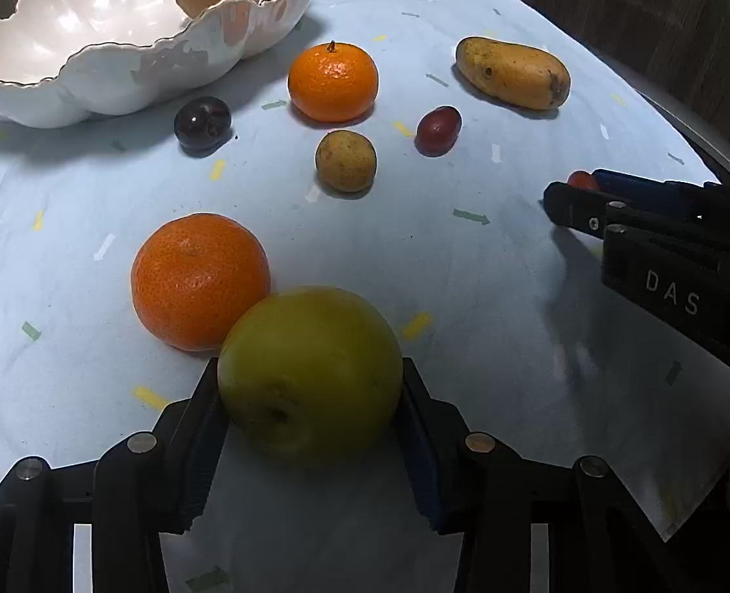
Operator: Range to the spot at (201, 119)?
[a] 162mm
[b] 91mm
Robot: a
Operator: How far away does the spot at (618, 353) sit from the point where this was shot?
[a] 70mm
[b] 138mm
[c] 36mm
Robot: b
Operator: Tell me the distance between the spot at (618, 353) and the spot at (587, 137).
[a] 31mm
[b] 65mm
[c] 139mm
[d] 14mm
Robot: c
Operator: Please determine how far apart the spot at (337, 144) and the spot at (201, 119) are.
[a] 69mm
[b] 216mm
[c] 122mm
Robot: a
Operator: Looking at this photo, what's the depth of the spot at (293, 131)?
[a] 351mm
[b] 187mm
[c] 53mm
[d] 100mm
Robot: b
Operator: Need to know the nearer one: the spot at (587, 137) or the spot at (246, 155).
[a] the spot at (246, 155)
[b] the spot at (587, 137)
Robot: a
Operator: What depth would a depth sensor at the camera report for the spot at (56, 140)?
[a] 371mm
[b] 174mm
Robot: b
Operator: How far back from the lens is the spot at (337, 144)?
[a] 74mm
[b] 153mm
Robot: b
